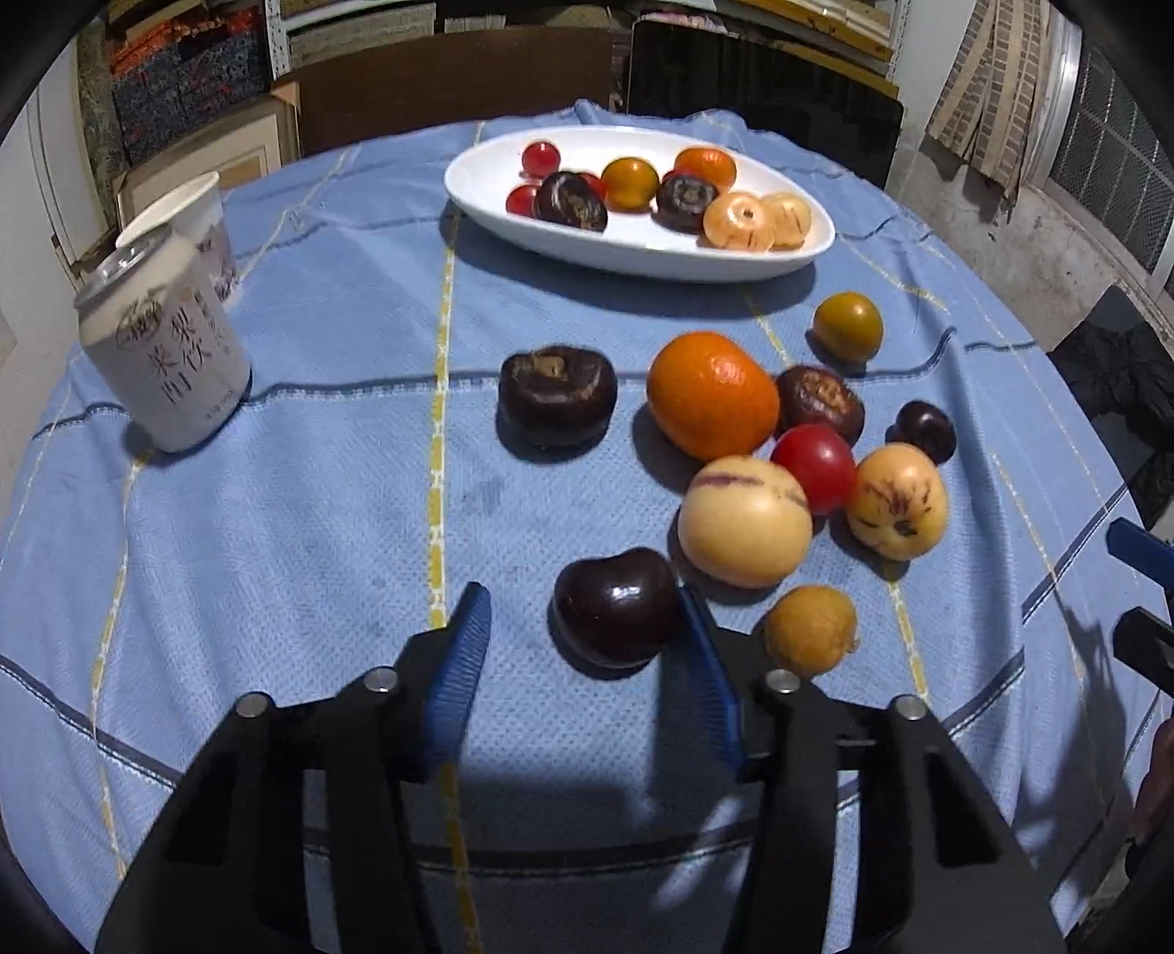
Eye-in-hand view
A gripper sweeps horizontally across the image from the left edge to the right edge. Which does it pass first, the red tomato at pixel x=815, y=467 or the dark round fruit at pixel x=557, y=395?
the dark round fruit

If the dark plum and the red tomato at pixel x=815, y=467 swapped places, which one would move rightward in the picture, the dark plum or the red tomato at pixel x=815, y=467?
the dark plum

